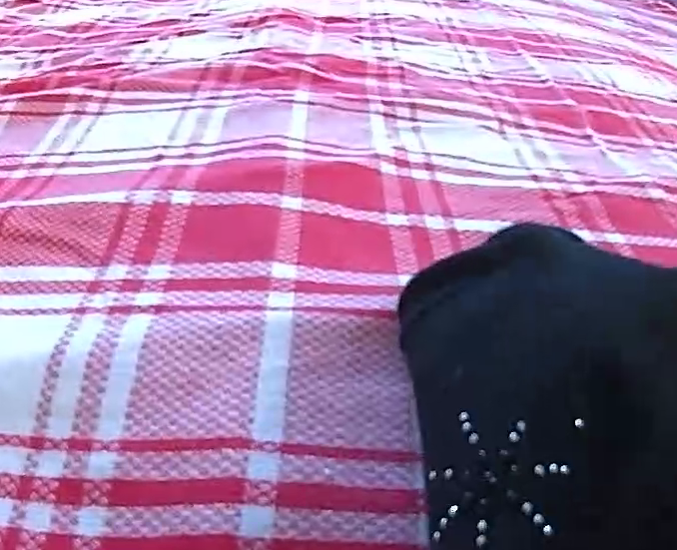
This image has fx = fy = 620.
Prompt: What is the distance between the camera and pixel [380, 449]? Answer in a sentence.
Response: Pixel [380, 449] lies at roughly 136 mm from the camera.

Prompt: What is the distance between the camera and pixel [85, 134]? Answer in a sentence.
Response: Pixel [85, 134] lies at roughly 275 mm from the camera.

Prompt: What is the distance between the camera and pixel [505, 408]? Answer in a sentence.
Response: Pixel [505, 408] lies at roughly 113 mm from the camera.

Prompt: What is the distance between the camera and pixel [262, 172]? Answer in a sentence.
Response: Pixel [262, 172] lies at roughly 238 mm from the camera.

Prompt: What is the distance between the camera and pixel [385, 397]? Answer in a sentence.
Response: Pixel [385, 397] lies at roughly 149 mm from the camera.

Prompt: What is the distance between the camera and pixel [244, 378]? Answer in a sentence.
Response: Pixel [244, 378] lies at roughly 149 mm from the camera.

